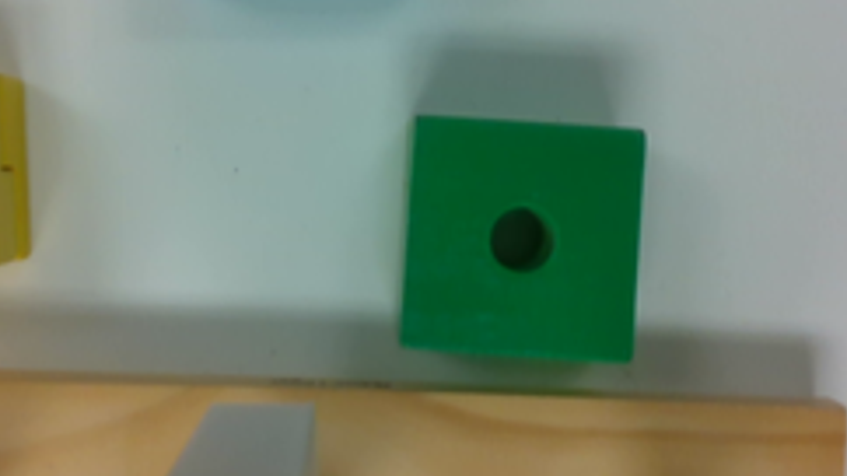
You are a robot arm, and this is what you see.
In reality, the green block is 6 cm wide.
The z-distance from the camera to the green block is 28 cm.
